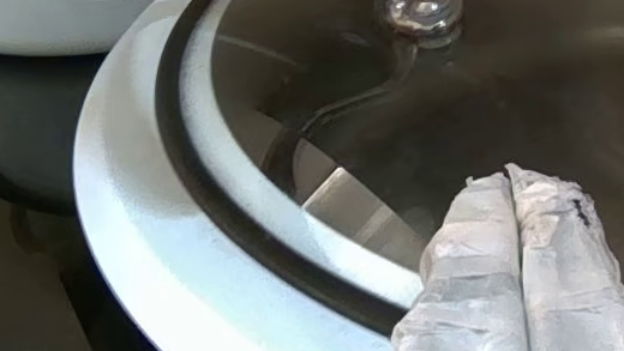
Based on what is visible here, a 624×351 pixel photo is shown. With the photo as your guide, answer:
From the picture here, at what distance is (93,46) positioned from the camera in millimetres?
525

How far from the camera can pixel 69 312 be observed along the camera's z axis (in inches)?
13.12

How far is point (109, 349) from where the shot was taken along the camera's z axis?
0.311 meters

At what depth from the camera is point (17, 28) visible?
1.723 feet

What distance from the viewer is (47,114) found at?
0.484 m

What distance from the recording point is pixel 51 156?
0.443 meters

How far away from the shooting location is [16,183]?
422mm
